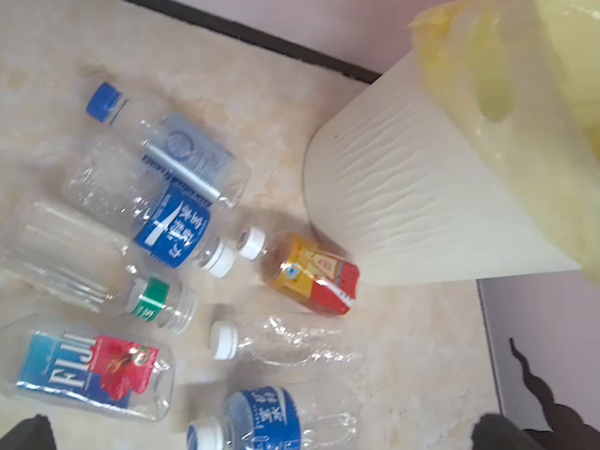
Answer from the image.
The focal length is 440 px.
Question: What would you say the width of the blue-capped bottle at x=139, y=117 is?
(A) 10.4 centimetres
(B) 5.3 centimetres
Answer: (B)

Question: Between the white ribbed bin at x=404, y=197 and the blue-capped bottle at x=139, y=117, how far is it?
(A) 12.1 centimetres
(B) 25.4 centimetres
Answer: (B)

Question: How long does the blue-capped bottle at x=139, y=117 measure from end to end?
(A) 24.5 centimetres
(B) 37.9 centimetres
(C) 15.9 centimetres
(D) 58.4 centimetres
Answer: (C)

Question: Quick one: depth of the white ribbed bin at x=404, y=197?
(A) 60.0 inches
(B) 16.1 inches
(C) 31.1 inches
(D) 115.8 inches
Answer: (B)

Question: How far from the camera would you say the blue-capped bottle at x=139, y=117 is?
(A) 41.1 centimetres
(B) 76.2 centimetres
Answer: (A)

